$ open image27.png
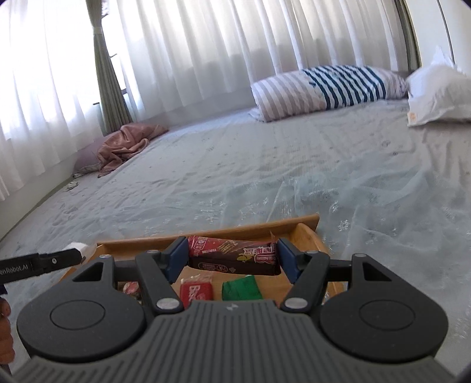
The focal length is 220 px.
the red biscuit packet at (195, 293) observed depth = 8.4 inches
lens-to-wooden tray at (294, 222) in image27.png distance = 10.7 inches
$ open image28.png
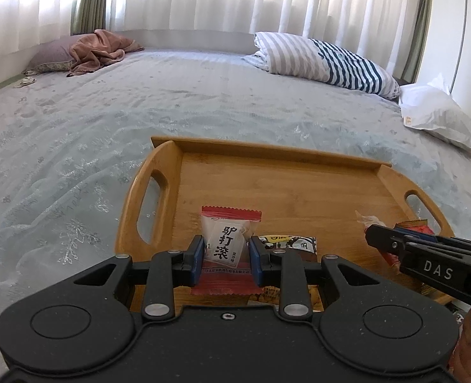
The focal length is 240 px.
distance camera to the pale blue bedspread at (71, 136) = 11.6 inches
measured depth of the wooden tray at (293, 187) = 10.8 inches
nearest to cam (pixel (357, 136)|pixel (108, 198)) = pixel (108, 198)
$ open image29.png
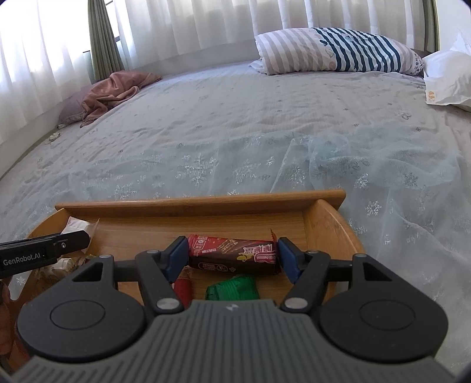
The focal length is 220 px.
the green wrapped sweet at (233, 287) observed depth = 5.3 inches
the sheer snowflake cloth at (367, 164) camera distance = 7.9 inches
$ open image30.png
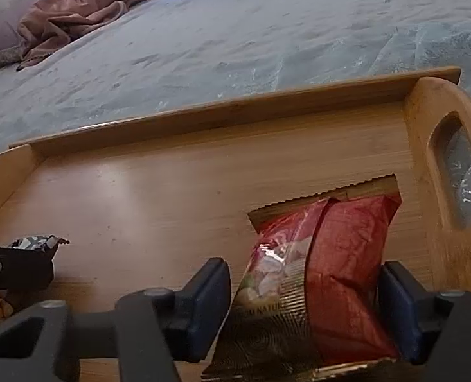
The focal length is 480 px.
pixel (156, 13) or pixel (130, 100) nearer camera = pixel (130, 100)
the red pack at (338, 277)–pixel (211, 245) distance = 4.3 inches
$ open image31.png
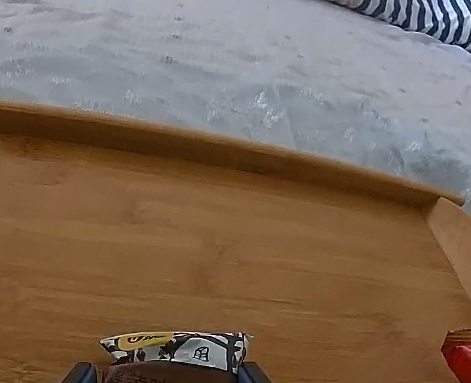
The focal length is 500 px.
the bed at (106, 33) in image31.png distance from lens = 18.2 inches
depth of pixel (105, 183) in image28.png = 8.5 inches
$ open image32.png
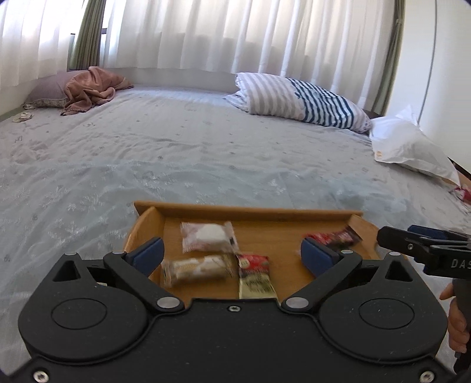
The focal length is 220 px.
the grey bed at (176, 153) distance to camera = 18.8 inches
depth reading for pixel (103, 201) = 10.8 inches
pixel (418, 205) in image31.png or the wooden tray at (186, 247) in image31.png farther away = pixel (418, 205) in image31.png
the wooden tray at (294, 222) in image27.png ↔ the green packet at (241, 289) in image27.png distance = 4.6 inches
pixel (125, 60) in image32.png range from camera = 47.9 inches
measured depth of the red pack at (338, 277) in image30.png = 5.1 inches
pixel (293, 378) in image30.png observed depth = 4.9 inches
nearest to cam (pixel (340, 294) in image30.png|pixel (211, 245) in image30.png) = pixel (340, 294) in image30.png
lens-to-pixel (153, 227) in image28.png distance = 7.4 inches
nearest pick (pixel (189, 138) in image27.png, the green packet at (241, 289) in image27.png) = the green packet at (241, 289) in image27.png
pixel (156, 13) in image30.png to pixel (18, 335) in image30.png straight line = 44.2 inches
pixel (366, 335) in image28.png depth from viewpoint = 1.8 inches
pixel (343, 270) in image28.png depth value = 3.5 inches
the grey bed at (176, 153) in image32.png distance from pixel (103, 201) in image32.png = 9.1 inches
